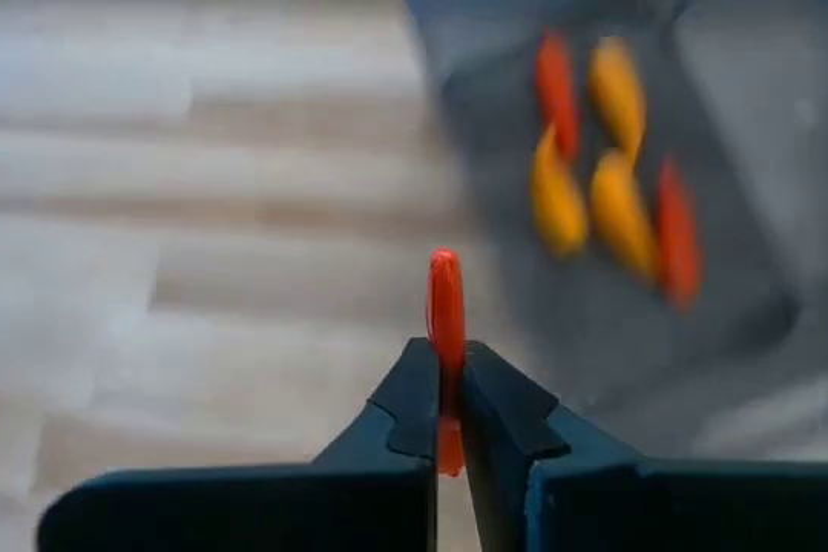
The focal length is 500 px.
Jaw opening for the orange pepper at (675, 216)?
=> 1.6 cm.
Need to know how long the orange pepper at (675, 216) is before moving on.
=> 6.9 cm.
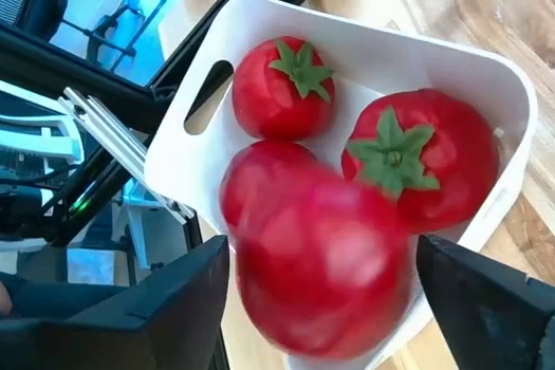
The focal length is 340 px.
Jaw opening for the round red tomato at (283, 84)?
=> 6.3 cm.
